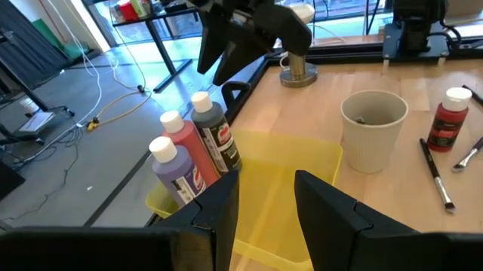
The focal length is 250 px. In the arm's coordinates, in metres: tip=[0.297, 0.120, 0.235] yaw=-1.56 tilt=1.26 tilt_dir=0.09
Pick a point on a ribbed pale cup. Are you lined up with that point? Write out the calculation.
Ribbed pale cup: at (374, 106)
Going straight down, the gripper lands: below the image
Gap right in the image ~ 0.156 m
Gap up in the image ~ 0.241 m
Image right, in the arm's axes = (cos(yaw), sin(yaw)) = (cos(-1.56), sin(-1.56)) = (0.011, -1.000)
Image up, in the arm's axes = (-sin(yaw), cos(yaw)) = (1.000, 0.011)
Move = gap right * image right + gap up * image up = 0.156 * (0.011, -1.000) + 0.241 * (1.000, 0.011) = (0.243, -0.153) m
Goal = tip + move = (0.297, 0.120) + (0.243, -0.153) = (0.540, -0.033) m
Distance to move = sqrt(0.243**2 + (-0.153)**2) = 0.287 m
Lined up (within 0.02 m)? 0.287 >= 0.02, so no
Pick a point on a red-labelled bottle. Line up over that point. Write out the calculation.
Red-labelled bottle: at (451, 112)
Going straight down, the gripper lands: below the image
Gap right in the image ~ 0.245 m
Gap up in the image ~ 0.209 m
Image right, in the arm's axes = (cos(yaw), sin(yaw)) = (cos(-1.56), sin(-1.56)) = (0.011, -1.000)
Image up, in the arm's axes = (-sin(yaw), cos(yaw)) = (1.000, 0.011)
Move = gap right * image right + gap up * image up = 0.245 * (0.011, -1.000) + 0.209 * (1.000, 0.011) = (0.212, -0.243) m
Goal = tip + move = (0.297, 0.120) + (0.212, -0.243) = (0.509, -0.123) m
Distance to move = sqrt(0.212**2 + (-0.243)**2) = 0.322 m
Lined up before the move (within 0.02 m)? 0.322 >= 0.02, so no
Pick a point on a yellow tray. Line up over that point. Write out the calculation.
Yellow tray: at (275, 154)
Going straight down, the gripper lands: below the image
Gap right in the image ~ -0.003 m
Gap up in the image ~ 0.245 m
Image right, in the arm's axes = (cos(yaw), sin(yaw)) = (cos(-1.56), sin(-1.56)) = (0.011, -1.000)
Image up, in the arm's axes = (-sin(yaw), cos(yaw)) = (1.000, 0.011)
Move = gap right * image right + gap up * image up = -0.003 * (0.011, -1.000) + 0.245 * (1.000, 0.011) = (0.245, 0.006) m
Goal = tip + move = (0.297, 0.120) + (0.245, 0.006) = (0.542, 0.126) m
Distance to move = sqrt(0.245**2 + 0.006**2) = 0.245 m
Lined up before the move (within 0.02 m)? 0.245 >= 0.02, so no
